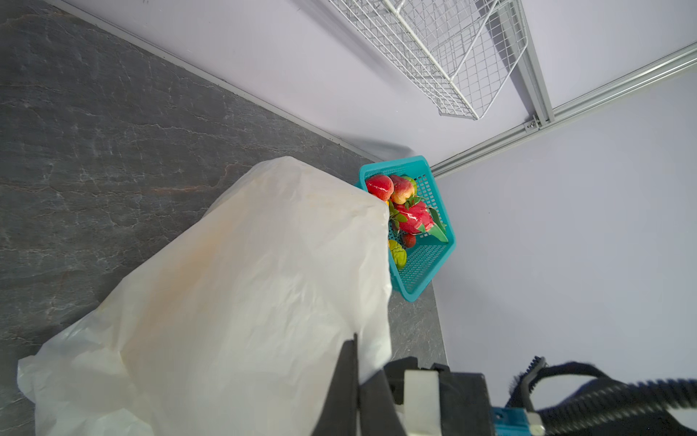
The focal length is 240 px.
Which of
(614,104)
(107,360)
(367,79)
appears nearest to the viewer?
(107,360)

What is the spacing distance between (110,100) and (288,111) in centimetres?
29.1

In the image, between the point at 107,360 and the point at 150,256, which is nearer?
the point at 107,360

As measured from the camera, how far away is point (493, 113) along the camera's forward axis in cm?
64.4

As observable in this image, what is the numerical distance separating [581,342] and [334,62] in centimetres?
80.6

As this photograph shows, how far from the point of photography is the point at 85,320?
0.236m

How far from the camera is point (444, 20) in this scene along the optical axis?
1.255 ft

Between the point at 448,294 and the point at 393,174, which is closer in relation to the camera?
the point at 393,174

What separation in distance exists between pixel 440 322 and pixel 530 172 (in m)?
0.504

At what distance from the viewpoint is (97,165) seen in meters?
0.277

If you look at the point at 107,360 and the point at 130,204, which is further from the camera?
the point at 130,204

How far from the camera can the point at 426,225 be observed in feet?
2.107

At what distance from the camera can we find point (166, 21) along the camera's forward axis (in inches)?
13.60

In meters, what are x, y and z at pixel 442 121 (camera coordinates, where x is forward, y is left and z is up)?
(0.647, -0.237, 0.230)

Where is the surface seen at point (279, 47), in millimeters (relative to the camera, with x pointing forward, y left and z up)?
(404, 120, 258)

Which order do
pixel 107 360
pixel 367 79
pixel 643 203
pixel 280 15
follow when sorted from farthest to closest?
pixel 643 203, pixel 367 79, pixel 280 15, pixel 107 360

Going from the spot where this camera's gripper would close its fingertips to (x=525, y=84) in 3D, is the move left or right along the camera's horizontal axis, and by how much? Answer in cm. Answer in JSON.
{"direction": "right", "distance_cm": 35.9}

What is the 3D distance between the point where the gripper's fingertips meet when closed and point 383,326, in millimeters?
17

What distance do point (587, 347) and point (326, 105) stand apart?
79.9cm

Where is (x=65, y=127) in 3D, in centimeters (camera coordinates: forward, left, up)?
(26.6, 31.2, 8.8)

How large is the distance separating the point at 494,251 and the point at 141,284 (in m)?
0.802

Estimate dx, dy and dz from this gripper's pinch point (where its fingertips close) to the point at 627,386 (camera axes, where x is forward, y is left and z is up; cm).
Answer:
(5.6, -16.9, -4.7)

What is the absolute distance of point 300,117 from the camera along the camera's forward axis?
55.2cm

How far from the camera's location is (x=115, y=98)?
306 mm

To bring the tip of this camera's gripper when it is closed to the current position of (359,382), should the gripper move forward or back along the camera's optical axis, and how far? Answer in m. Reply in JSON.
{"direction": "back", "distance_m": 0.019}

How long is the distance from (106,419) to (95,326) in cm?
7.7

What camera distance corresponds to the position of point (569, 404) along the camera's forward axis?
159 mm
